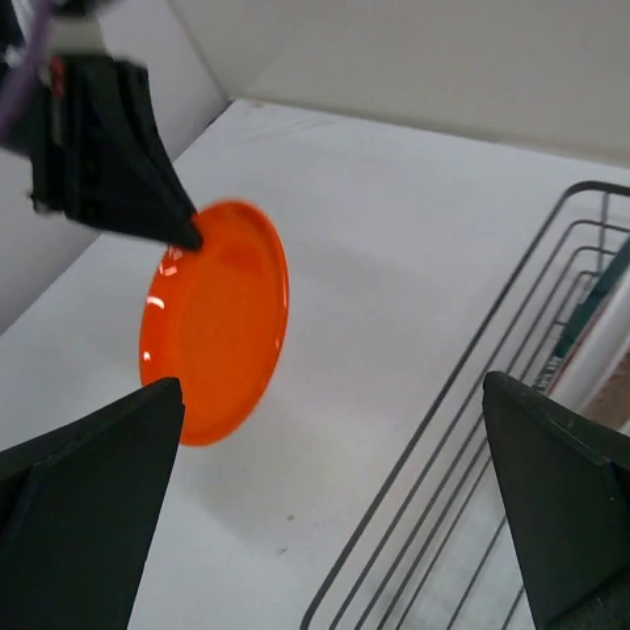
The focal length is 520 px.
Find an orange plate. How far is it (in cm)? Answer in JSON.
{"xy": [218, 301], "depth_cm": 31.6}
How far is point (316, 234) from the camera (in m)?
0.640
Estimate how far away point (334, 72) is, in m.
0.710
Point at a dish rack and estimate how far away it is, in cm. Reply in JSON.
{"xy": [428, 561], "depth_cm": 40.1}
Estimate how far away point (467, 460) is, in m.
0.435
